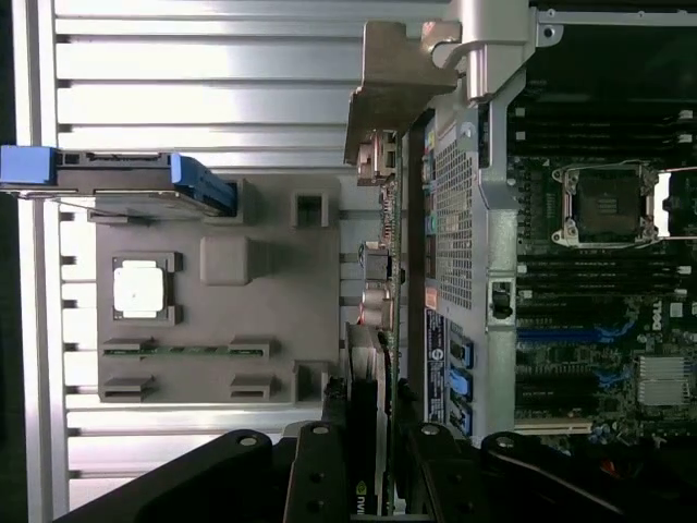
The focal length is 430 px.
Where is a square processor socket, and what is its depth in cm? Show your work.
Pixel: (608, 198)
Opposite edges: (563, 205), (651, 205)
Size in the image = 651 - 563 = 88 px
Real size ≈ 7.9 cm
Depth = focal length * real size / size in the image = 430 * 7.9 / 88 = 38.6 cm
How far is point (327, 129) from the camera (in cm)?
39.4
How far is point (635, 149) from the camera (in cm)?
38.0
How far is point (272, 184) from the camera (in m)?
0.389
